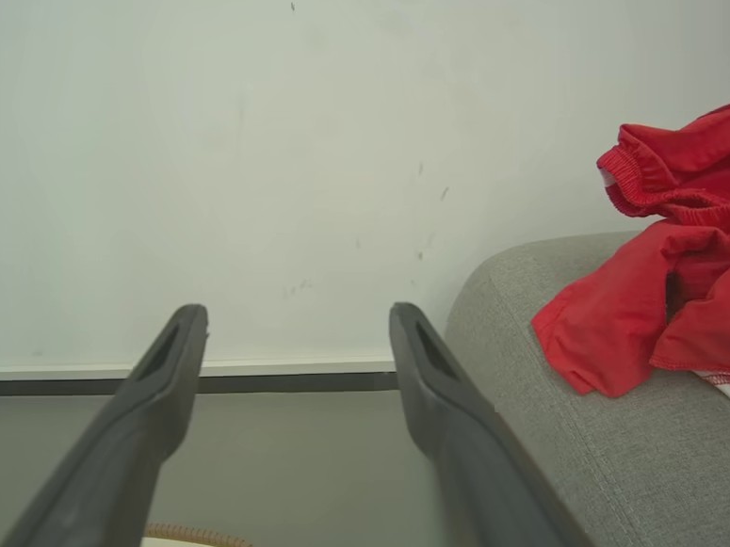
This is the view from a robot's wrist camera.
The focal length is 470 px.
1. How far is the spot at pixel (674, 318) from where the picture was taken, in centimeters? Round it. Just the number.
30
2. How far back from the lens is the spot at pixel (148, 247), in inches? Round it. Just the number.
26
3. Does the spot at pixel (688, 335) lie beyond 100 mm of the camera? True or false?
True
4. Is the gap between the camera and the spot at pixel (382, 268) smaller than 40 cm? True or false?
False
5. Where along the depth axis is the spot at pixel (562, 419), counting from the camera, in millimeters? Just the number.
325
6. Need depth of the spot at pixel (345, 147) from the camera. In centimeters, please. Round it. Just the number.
61
